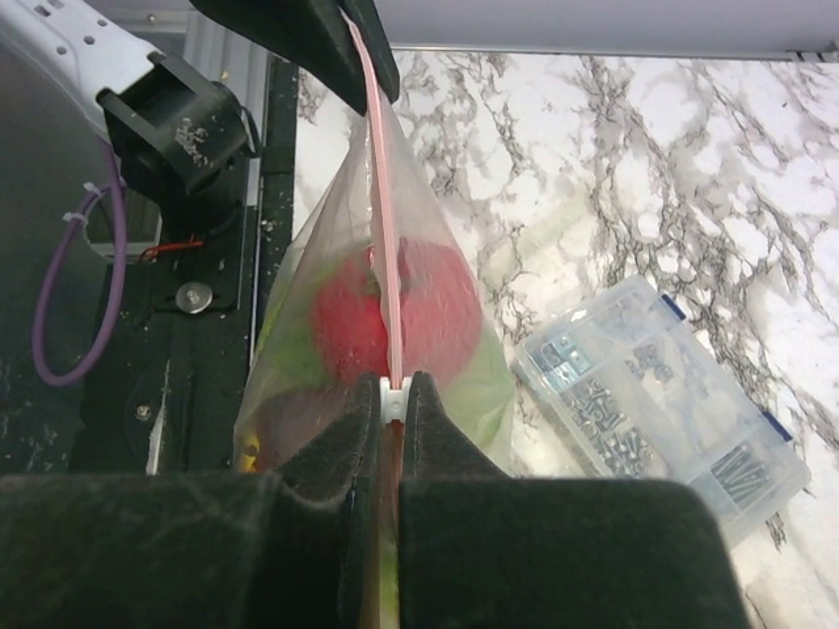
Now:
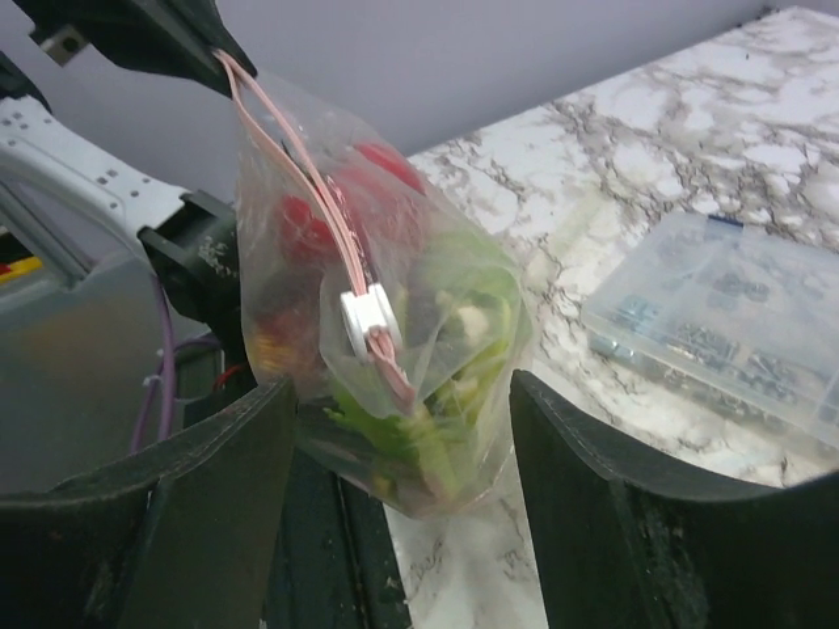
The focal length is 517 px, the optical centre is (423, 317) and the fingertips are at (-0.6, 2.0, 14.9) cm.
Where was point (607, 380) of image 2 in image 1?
[512, 404]
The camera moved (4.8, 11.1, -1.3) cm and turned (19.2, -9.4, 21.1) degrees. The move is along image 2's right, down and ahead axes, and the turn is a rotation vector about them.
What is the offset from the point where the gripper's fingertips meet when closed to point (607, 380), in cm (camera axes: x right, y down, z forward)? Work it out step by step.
Same point in image 1: (512, 404)
Lens distortion: small
Without the rotation = (512, 404) rotated by (-19.2, 9.4, -21.1) degrees = (683, 542)
Shift in y = 542 - 380 = 162 px
Pixels from centre = 542 - 317 = 225 px
Depth = (focal length * move down - pixels from centre * move ahead) / shift = (517 * 11.1 - 225 * (-1.3)) / 162 = (5738.7 - (-292.5)) / 162 = 6031.2 / 162 = 37.2 cm
Right of the camera ~ 13.4 cm
Down from the camera ~ 4.6 cm
Offset = (right, down, depth) - fingertips = (13.4, 4.6, 37.2) - (-0.6, 2.0, 14.9) = (14.0, 2.6, 22.3) cm
Would the fingertips close on that exact spot? no
